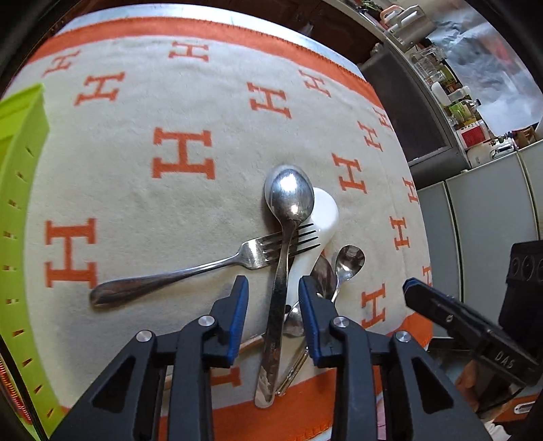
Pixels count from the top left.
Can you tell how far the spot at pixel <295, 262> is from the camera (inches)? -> 5.8 inches.
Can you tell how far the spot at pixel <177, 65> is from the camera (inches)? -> 5.8 inches.
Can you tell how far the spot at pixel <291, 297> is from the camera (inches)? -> 5.5 inches.
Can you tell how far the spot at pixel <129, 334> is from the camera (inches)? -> 3.8 inches.
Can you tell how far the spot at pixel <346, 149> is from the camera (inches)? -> 8.9 inches.
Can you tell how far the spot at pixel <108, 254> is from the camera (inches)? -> 4.0 inches.
